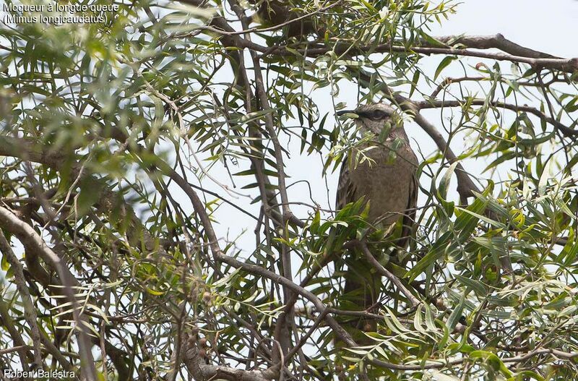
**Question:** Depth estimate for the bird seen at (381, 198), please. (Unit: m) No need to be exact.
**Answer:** ~1.07 m

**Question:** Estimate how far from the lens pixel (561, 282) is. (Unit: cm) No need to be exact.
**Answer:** ~72 cm

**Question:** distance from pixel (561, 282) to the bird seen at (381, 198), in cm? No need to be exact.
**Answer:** ~36 cm

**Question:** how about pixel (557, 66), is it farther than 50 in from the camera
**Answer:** no

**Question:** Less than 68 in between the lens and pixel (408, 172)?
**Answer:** yes

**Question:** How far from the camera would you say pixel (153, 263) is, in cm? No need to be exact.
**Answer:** ~69 cm

